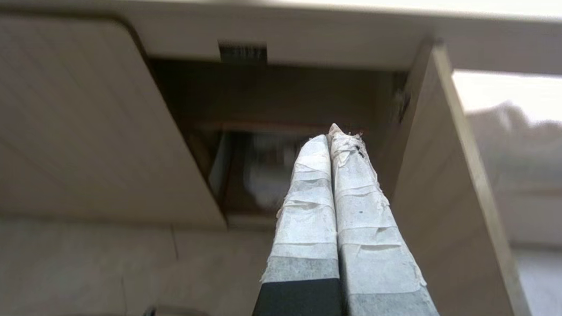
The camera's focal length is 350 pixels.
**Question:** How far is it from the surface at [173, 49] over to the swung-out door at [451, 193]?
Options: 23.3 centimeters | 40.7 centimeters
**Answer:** 40.7 centimeters

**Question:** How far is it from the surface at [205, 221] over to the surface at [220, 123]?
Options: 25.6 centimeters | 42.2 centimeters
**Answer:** 42.2 centimeters

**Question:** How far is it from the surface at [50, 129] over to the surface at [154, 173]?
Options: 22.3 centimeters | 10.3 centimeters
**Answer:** 22.3 centimeters

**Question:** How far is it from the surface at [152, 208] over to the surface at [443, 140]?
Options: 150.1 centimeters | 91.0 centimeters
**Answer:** 91.0 centimeters

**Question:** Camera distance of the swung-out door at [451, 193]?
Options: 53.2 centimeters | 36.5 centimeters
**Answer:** 36.5 centimeters

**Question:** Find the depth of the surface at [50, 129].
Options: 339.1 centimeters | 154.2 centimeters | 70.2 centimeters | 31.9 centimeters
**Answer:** 70.2 centimeters

